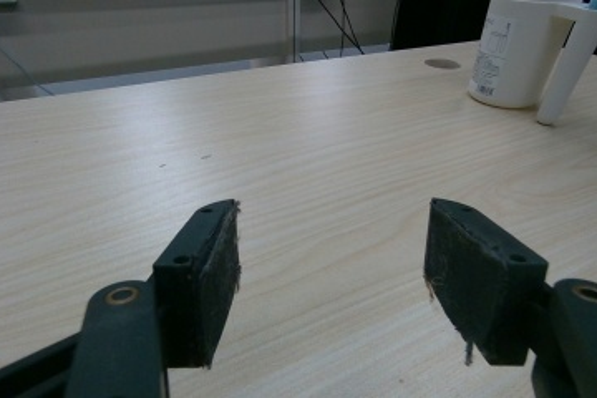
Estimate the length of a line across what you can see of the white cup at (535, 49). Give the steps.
Actual size ≈ 9.5 cm
Edge pixels: (483, 32), (586, 67)
Size in the image = sqrt((586 - 483)^2 + (67 - 32)^2) = 109 px
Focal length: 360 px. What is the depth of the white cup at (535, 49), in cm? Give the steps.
Depth = focal length * actual size / size in the image = 360 * 9.5 / 109 = 31.4 cm
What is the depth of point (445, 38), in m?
1.267
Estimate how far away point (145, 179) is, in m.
0.253
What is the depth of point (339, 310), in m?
0.169
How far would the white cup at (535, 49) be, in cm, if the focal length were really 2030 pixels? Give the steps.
Depth = focal length * actual size / size in the image = 2030 * 9.5 / 109 = 176.9 cm
